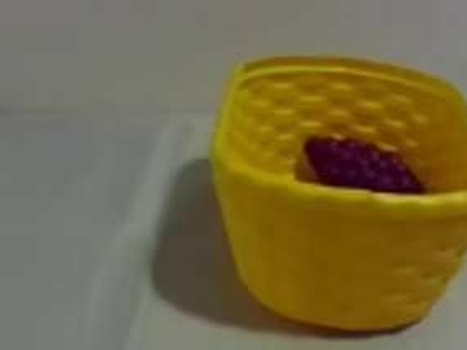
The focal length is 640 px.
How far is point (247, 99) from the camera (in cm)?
49.9
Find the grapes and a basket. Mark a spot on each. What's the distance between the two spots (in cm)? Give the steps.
Grapes: at (362, 165), depth ≈ 49.2 cm
Basket: at (354, 211), depth ≈ 32.9 cm
Difference in the image plane ≈ 7.3 cm
Depth difference = 49.2 − 32.9 = 16.3 cm
Straight-line distance = √(difference in the image plane² + depth difference²) = √(7.3² + 16.3²) = 17.9 cm
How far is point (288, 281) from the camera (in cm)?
38.2
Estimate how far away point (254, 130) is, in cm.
51.2
